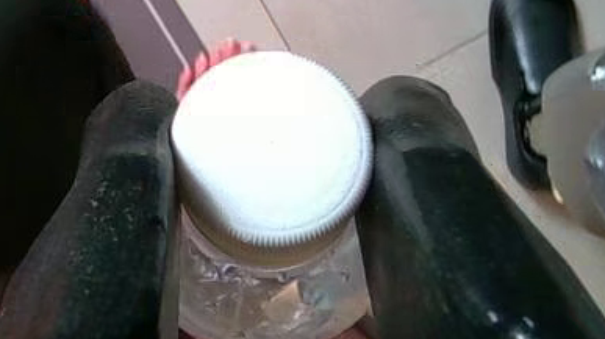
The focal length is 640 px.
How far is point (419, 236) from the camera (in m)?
0.065
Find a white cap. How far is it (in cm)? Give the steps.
Location: (269, 133)
Opposite edges: (272, 52), (272, 264)
Apparent size = 264 − 52 = 212 px
Real size ≈ 2.9 cm
Distance = focal length × real size ÷ apparent size = 640 × 2.9 ÷ 212 = 8.8 cm
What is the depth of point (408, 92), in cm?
8.9
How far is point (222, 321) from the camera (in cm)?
11.8
